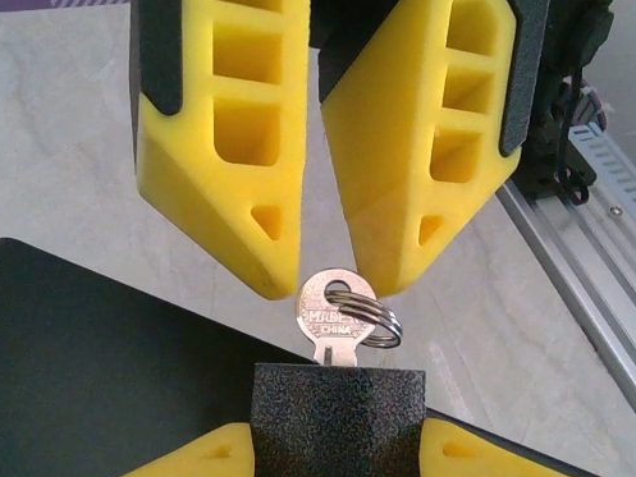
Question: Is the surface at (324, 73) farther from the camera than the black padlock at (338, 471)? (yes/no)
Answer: Yes.

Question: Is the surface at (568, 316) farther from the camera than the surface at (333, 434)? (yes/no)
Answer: Yes.

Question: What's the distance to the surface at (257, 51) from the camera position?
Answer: ~0.083 m.

